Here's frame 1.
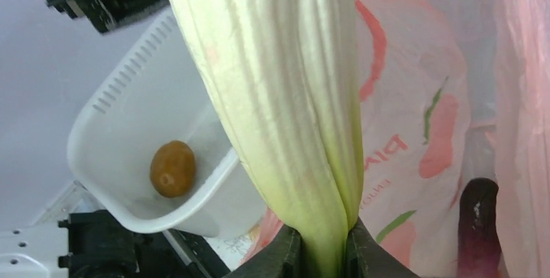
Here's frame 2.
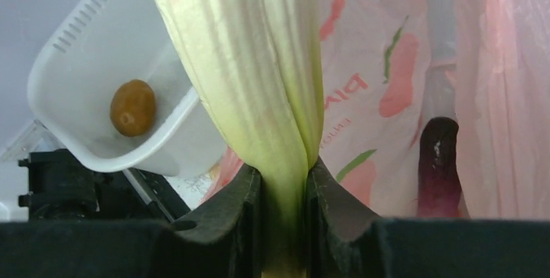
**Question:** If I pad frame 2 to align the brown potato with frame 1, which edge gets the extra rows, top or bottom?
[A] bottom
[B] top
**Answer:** B

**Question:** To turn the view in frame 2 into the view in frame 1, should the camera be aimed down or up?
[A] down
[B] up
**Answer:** B

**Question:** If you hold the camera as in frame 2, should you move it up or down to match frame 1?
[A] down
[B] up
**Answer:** B

